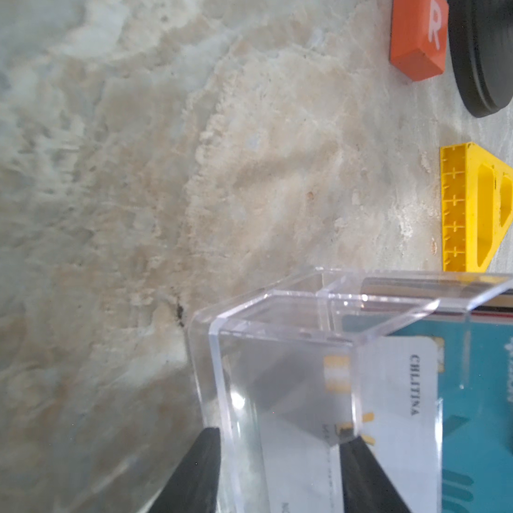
Query: how far left right up down to get on the orange block at (419, 27)
Report lengths in millimetres.
Result: 76 right; 117 up
Query: In the wrist-mounted camera's frame, is an up or a down shift needed to point at the round-based stand at (487, 32)?
Result: up
Query: Please estimate how far the orange block at (419, 27) lies ahead of the gripper tips along its pointing axis. Report lengths in millimetres. Just the number.
Result: 130
Query: The round-based stand at (487, 32) sideways from the fingers: how far? Report lengths in millimetres.
Result: 156 right
